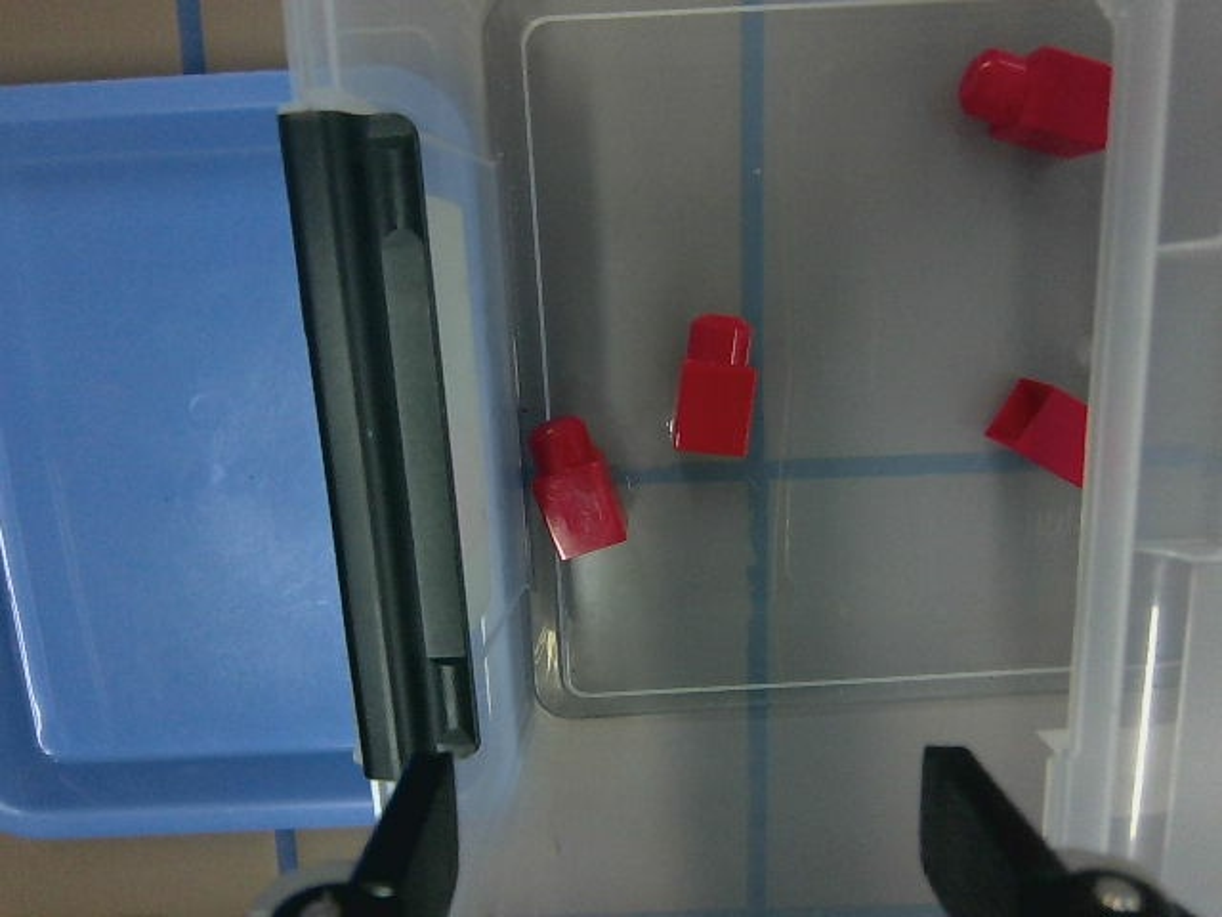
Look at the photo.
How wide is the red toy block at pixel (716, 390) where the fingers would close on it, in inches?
1.2 inches

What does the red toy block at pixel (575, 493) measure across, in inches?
1.3 inches

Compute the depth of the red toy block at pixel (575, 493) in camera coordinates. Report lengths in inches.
14.6 inches

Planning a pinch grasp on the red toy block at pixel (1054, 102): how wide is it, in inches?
1.5 inches

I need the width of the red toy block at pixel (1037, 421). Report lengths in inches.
1.5 inches

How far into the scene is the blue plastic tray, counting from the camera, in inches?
16.7 inches

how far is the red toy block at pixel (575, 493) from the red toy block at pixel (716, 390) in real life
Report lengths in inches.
2.9 inches

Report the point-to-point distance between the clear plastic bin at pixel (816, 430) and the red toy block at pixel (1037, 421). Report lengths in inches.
3.6 inches

